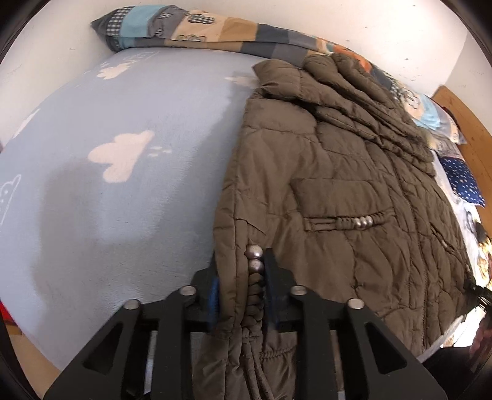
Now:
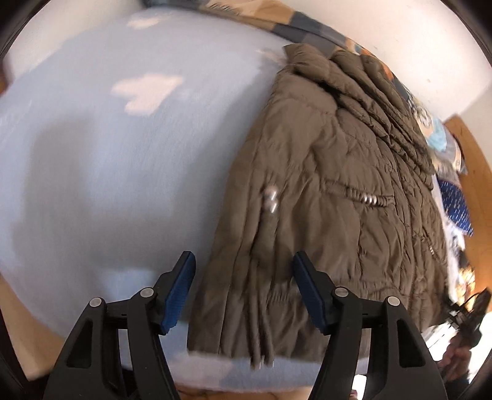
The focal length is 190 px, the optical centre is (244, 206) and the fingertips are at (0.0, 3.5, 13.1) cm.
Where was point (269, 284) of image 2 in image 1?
[261, 343]
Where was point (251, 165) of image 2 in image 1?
[233, 219]
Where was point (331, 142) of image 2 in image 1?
[313, 169]
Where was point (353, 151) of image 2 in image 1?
[339, 170]
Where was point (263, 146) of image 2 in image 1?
[239, 194]
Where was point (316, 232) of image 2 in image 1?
[305, 280]
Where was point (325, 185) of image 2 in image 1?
[310, 224]
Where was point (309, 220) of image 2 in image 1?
[295, 268]
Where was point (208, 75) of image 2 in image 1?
[178, 120]
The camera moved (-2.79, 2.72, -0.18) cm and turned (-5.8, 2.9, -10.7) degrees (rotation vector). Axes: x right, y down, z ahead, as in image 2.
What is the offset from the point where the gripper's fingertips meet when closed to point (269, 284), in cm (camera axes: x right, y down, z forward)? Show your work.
In image 1: (261, 343)
Lens distortion: too large to triangulate
Depth by eye ~ 12.0 cm
Right of the camera ~ 1.7 cm
Down from the camera ~ 5.3 cm
From the fingertips = (right, down, depth) - fingertips = (1.7, 5.3, 12.0) - (0.0, 3.5, 13.1) = (1.7, 1.8, -1.1) cm
Would closing now pinch that exact spot? maybe
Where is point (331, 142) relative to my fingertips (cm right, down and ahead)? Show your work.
In image 1: (313, 169)
Lens distortion: too large to triangulate
Depth by eye ~ 18.6 cm
Right of the camera ~ 9.6 cm
Down from the camera ~ -7.0 cm
From the fingertips = (right, down, depth) - fingertips = (9.6, -7.0, 18.6) - (0.0, 3.5, 13.1) = (9.6, -10.5, 5.5) cm
Would closing now pinch that exact spot? no
